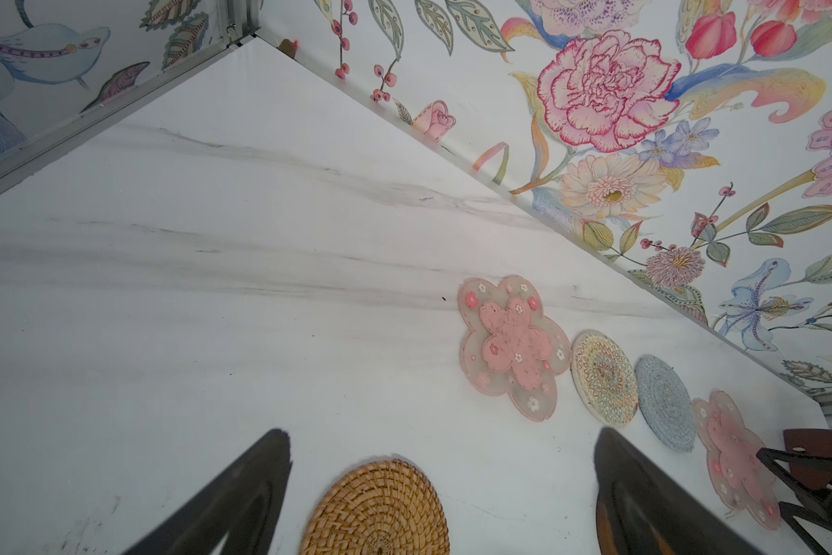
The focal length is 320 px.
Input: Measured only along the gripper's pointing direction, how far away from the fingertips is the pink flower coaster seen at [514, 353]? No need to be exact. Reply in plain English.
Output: 21cm.
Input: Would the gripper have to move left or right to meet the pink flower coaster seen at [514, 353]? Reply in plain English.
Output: I'd say right.
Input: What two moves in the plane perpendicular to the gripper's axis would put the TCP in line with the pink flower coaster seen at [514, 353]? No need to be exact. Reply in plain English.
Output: Move 8cm to the right and 14cm down.
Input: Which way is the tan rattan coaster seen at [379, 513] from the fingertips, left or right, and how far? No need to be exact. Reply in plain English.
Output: Something like 4cm to the left.
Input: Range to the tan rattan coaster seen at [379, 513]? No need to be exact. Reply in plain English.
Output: About 23cm from the camera.
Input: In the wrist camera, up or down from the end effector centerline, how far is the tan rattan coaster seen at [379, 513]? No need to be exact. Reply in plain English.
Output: 16cm down in the tool frame.
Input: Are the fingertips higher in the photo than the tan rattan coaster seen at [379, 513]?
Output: Yes.
